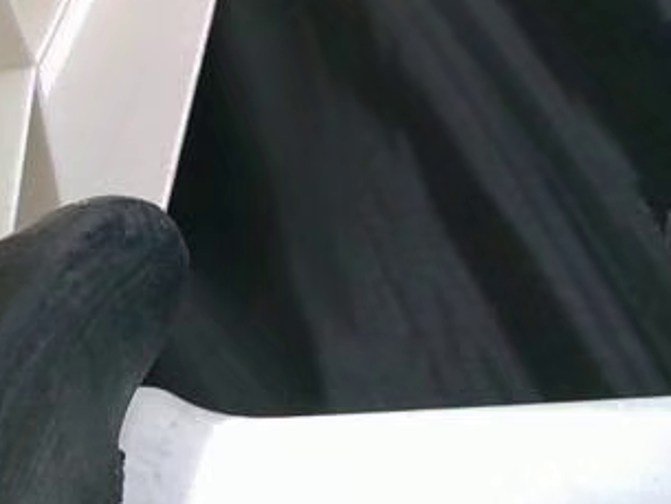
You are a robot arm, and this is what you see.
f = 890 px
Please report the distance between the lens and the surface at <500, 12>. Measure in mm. 240mm.
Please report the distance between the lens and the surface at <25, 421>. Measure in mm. 66mm.
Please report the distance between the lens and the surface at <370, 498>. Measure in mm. 95mm.
